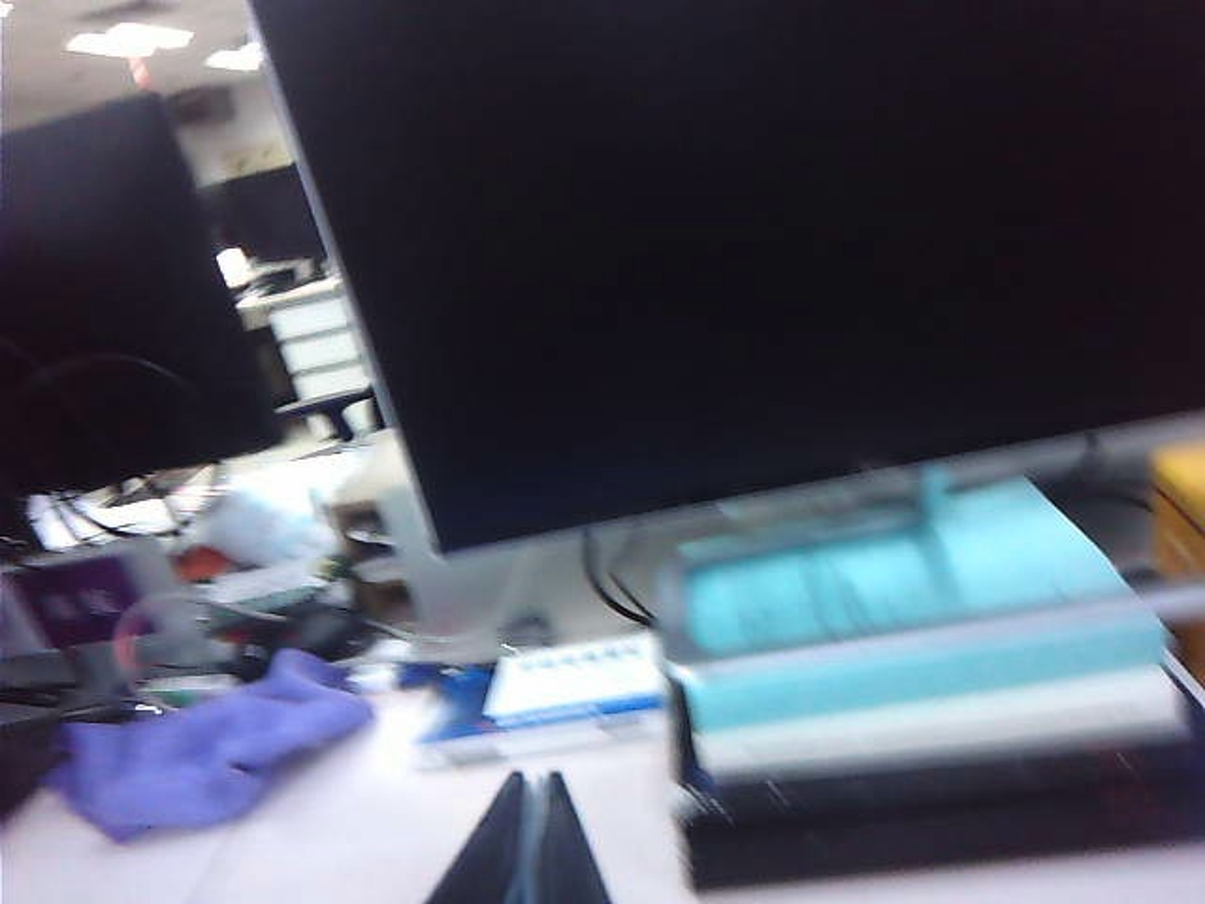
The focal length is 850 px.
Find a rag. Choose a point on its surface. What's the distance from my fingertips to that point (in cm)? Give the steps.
Where the fingertips would meet: pixel (533, 782), depth: about 9.6 cm
Rag: pixel (200, 750), depth: about 65.7 cm
Ahead = object depth - fingertip depth = 65.7 - 9.6 = 56.1 cm
Right of the fingertips: about -30.6 cm
Down from the fingertips: about 19.3 cm
Straight-line distance = sqrt(ahead^2 + right^2 + down^2) = sqrt(56.1^2 + (-30.6)^2 + 19.3^2) = 66.8 cm
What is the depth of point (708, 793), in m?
0.469
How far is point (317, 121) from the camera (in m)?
0.432
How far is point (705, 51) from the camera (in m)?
0.414
